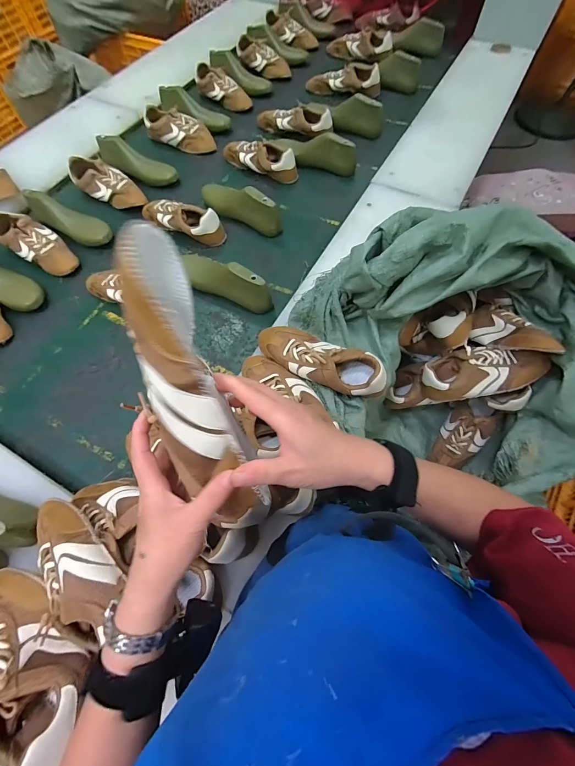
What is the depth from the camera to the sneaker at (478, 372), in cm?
71.9
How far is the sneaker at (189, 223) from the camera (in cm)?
86.9
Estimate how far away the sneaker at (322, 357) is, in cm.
60.8
